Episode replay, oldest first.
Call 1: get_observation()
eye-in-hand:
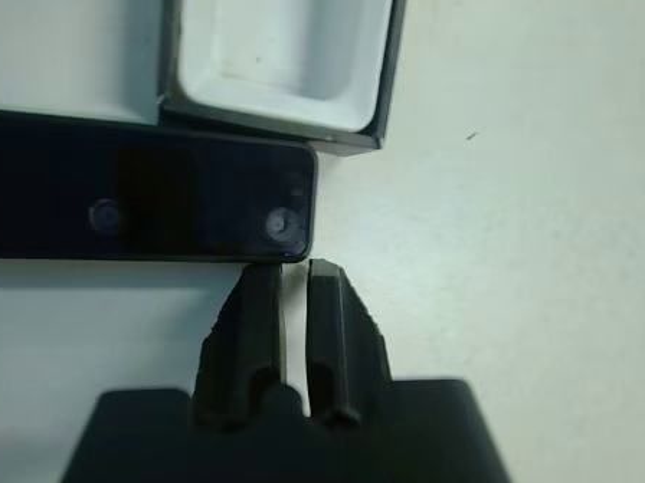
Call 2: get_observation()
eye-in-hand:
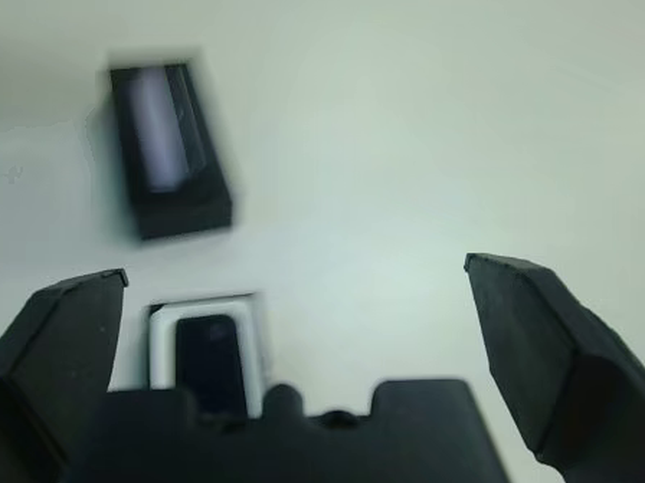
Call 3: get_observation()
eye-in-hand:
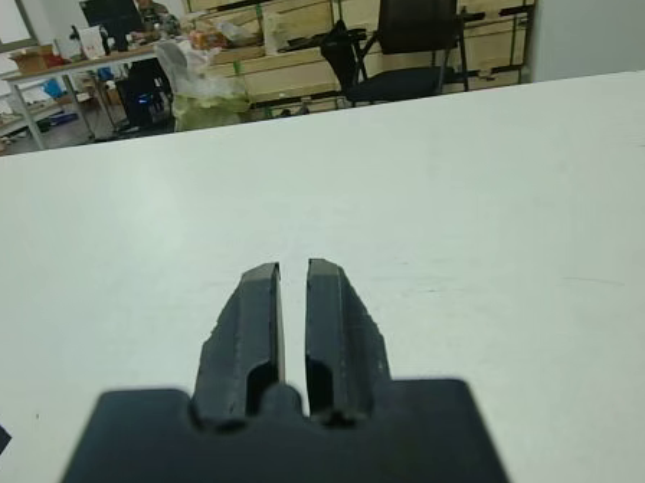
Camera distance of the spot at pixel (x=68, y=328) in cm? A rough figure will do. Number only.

23

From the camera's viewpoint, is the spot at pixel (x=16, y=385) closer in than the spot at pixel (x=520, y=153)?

yes

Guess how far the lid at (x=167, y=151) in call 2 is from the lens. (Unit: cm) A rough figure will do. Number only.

22

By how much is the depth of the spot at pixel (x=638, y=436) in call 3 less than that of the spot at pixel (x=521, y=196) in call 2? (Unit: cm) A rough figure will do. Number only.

14

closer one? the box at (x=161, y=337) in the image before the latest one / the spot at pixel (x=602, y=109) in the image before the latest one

box at (x=161, y=337) in the image before the latest one

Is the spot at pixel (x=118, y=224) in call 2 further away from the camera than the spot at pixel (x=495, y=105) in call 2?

no

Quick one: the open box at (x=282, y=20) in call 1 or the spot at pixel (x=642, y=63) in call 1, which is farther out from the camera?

spot at pixel (x=642, y=63) in call 1

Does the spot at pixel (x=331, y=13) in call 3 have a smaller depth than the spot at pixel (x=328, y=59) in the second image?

no

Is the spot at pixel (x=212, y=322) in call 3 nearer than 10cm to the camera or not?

no

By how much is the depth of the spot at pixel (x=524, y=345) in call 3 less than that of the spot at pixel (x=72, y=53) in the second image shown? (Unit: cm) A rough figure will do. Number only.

10

